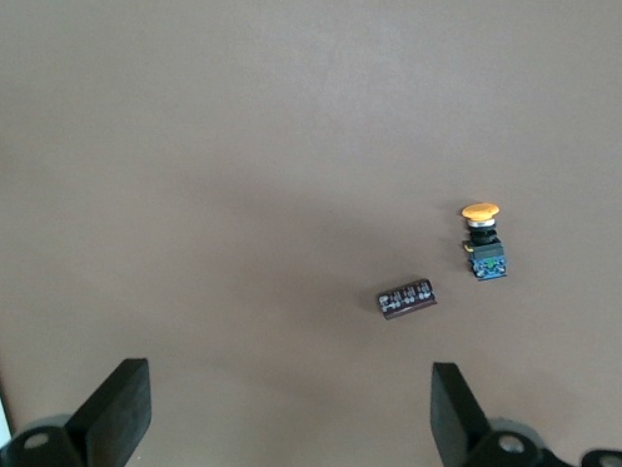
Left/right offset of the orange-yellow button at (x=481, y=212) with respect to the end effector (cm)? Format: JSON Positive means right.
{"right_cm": 18.0}
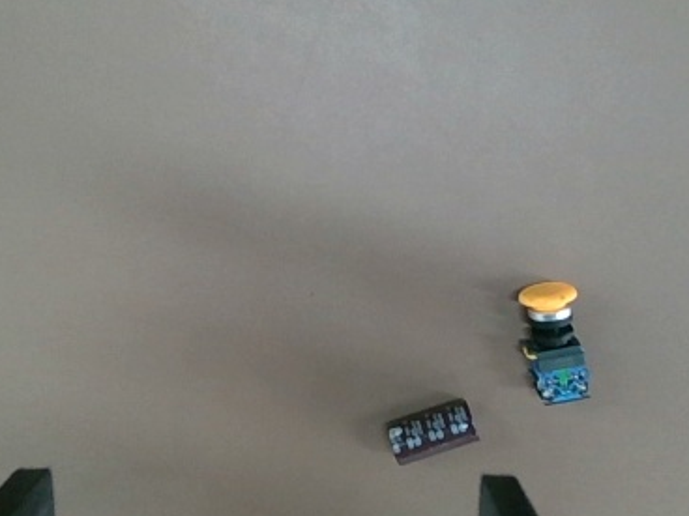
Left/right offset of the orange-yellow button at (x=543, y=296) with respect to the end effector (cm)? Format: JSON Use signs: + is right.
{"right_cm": 16.6}
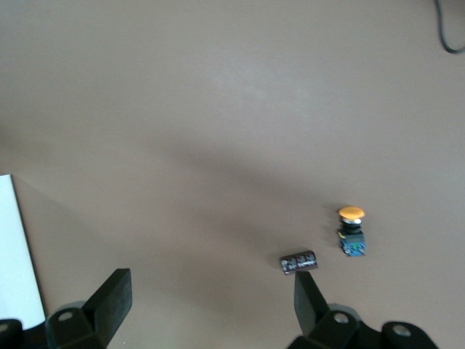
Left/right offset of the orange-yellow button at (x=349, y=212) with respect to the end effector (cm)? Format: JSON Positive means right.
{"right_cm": 20.8}
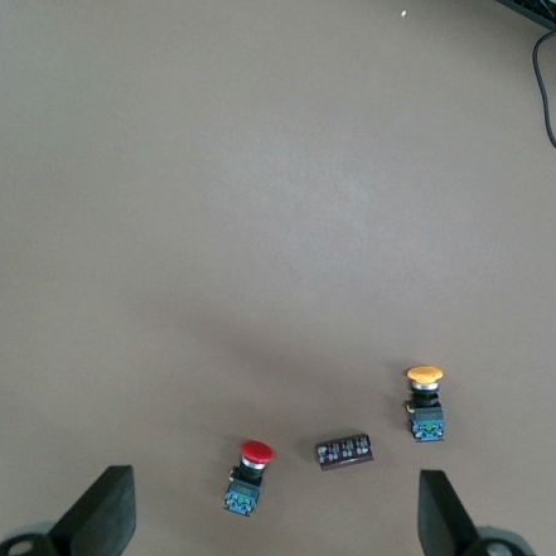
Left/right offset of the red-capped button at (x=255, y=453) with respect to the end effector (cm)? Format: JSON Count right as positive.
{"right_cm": -5.2}
